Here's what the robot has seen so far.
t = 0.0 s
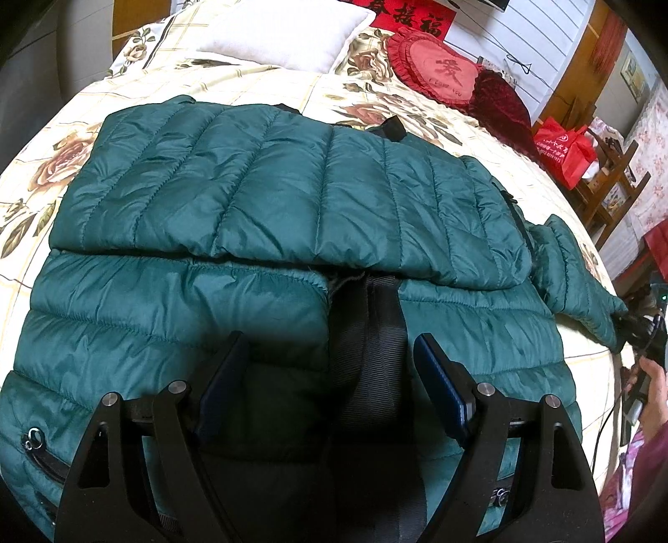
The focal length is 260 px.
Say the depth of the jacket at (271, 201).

0.133m

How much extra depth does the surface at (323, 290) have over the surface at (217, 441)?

0.060m

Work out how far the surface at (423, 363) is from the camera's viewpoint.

0.097m

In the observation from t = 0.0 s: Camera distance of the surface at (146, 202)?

0.116m

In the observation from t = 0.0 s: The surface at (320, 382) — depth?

0.111m

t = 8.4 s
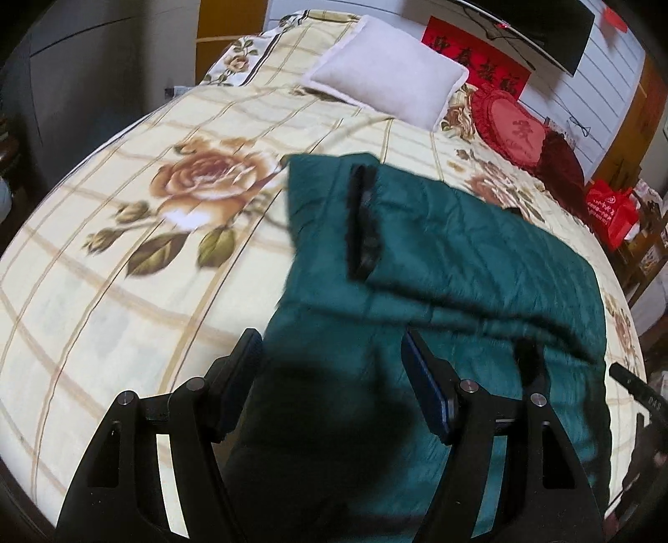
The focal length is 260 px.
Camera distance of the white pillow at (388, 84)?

0.529m

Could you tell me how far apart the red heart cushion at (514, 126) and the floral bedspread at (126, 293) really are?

1.233m

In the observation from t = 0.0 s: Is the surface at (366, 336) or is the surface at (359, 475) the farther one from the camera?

the surface at (366, 336)

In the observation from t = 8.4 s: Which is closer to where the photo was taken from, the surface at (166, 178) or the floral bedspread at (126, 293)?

the floral bedspread at (126, 293)

